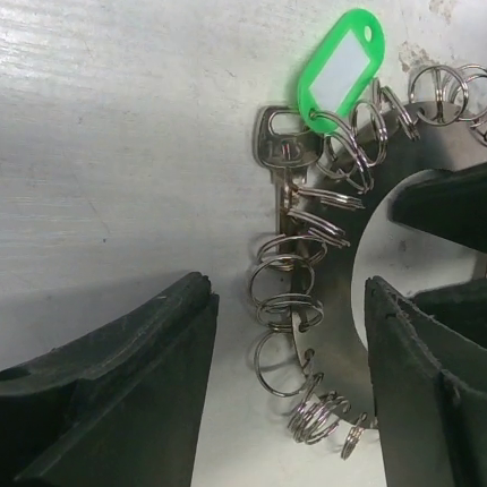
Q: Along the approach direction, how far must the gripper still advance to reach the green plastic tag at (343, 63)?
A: About 6.7 centimetres.
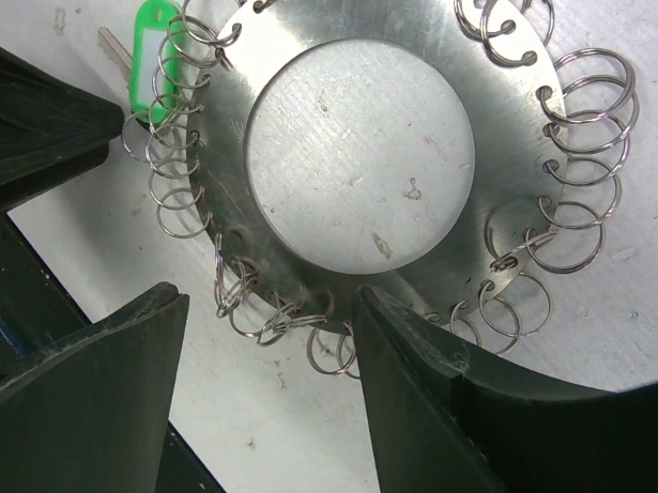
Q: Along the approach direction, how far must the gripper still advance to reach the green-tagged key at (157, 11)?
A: About 10.8 centimetres.
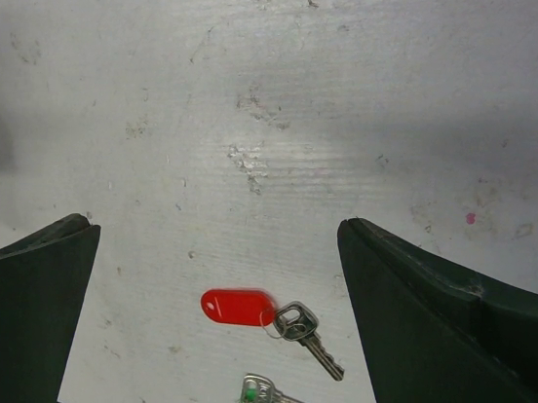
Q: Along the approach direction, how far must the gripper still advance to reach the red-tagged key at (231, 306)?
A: About 1.7 centimetres.
